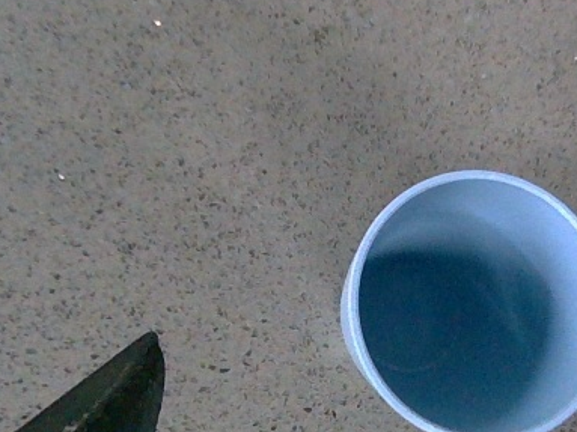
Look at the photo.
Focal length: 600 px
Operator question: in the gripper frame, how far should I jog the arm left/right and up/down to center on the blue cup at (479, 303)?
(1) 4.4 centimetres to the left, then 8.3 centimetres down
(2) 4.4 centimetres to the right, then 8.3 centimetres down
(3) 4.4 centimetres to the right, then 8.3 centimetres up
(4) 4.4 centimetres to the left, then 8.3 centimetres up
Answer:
(2) 4.4 centimetres to the right, then 8.3 centimetres down
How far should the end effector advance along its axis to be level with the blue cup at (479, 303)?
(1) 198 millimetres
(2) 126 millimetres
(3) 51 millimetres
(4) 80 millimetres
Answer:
(2) 126 millimetres
